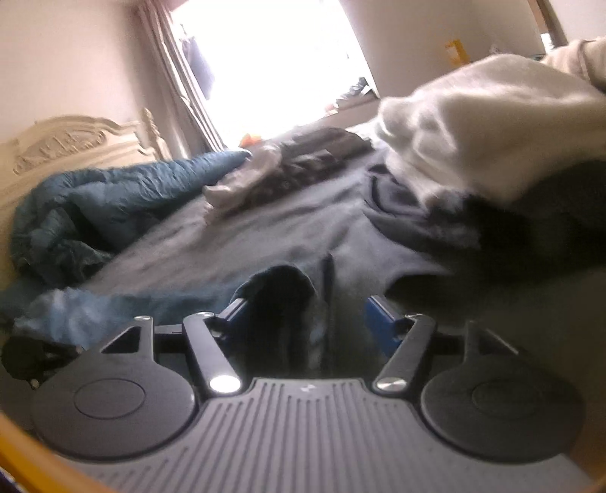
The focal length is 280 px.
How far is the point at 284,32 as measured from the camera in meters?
2.301

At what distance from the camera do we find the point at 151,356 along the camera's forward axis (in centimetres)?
6.4

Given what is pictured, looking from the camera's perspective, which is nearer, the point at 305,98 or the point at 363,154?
the point at 363,154

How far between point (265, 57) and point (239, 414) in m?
3.047

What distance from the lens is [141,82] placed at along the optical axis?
6.320ft

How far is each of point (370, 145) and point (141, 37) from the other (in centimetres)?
279.4

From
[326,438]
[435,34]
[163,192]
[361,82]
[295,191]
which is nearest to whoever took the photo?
[326,438]

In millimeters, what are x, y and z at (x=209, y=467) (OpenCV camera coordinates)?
(-17, 39, 35)

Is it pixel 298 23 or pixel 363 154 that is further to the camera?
pixel 298 23

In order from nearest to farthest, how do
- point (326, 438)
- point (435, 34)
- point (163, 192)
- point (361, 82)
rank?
point (326, 438) → point (163, 192) → point (435, 34) → point (361, 82)

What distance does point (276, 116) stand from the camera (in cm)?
266.2

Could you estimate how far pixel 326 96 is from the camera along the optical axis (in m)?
2.550

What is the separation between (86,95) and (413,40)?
2555mm

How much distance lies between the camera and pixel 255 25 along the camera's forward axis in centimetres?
225.9

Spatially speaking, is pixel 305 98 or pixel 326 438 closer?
pixel 326 438

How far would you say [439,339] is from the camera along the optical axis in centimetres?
7.9

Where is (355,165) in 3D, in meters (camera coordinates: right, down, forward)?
(0.101, -0.155, 0.574)

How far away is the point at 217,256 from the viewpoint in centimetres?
38.4

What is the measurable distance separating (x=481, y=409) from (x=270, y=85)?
9.792 feet

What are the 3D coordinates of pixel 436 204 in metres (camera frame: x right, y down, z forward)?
(0.081, -0.022, 0.165)

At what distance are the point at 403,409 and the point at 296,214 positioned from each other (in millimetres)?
381

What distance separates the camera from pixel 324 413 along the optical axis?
5.0 centimetres

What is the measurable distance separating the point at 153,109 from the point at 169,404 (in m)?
2.638
